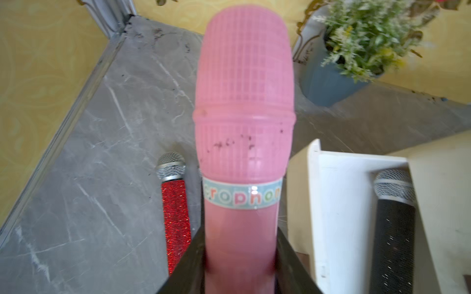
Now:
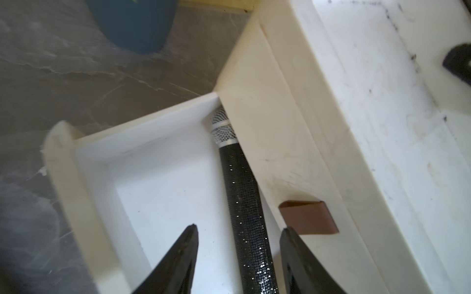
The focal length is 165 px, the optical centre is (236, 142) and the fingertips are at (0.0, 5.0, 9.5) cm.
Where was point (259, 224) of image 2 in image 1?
[407, 280]
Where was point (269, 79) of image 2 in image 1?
out of view
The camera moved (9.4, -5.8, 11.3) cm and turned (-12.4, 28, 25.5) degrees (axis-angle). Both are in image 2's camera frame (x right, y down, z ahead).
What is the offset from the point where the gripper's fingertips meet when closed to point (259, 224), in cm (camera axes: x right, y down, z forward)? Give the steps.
Match in image 1: (407, 280)
Lens distortion: small
Corrected for the turn = (407, 280) rotated by (12.4, -28, -25.5) degrees = (303, 160)
Shift in y = 160 - 224 = -64 px
Pixels from centre = 160 - 142 = 18 px
Depth = (focal length * move down - pixels from centre * move ahead) / shift = (165 * (-5.8) - 18 * 11.3) / (-64) = (-957 - 203.4) / (-64) = -1160.4 / (-64) = 18.1 cm
Right of the camera ~ 2.5 cm
Down from the camera ~ 8.5 cm
From the fingertips = (right, down, depth) - fingertips = (2.5, 8.5, 18.1) - (0.0, 5.0, 9.5) = (2.5, 3.5, 8.6) cm
If I closed now, would that point be between the fingertips? no
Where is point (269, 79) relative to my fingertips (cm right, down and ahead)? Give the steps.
Match in image 1: out of view, so can't triangulate
Estimated depth ~ 10.4 cm
Right of the camera ~ 2.1 cm
Down from the camera ~ -3.7 cm
From the fingertips = (right, down, depth) - fingertips = (2.1, -3.7, 10.4) - (0.0, 5.0, 9.5) = (2.1, -8.7, 0.9) cm
If I closed now, would that point be between the fingertips? no
